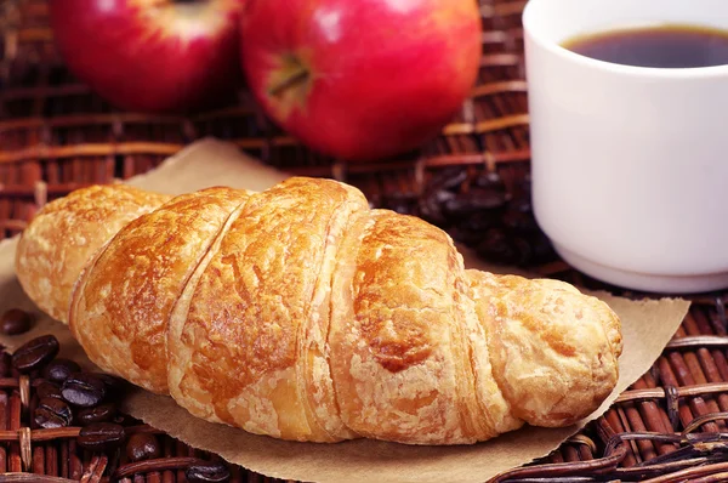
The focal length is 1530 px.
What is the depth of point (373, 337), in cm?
34.0
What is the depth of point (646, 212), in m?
0.383
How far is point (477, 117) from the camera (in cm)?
49.9
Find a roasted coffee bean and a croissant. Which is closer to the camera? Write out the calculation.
Roasted coffee bean: pixel (35, 353), depth ≈ 38.0 cm
Croissant: pixel (312, 313), depth ≈ 34.4 cm
Depths: 34.4 < 38.0
Closer: croissant
